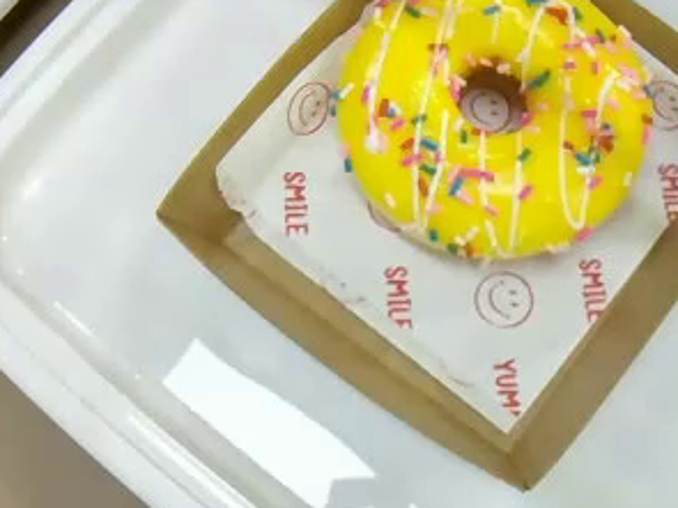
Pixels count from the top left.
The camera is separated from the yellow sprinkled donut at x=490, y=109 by 24.7 cm.
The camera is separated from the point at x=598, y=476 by 23.2 cm.
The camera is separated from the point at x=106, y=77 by 26.7 cm.
